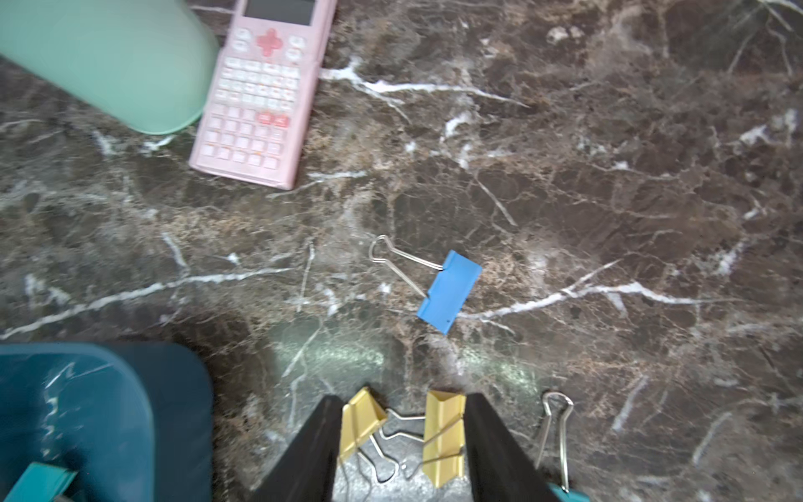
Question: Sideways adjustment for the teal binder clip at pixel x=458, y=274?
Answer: Right: 4.1 cm.

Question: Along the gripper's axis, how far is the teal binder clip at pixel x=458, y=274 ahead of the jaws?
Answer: About 10.9 cm.

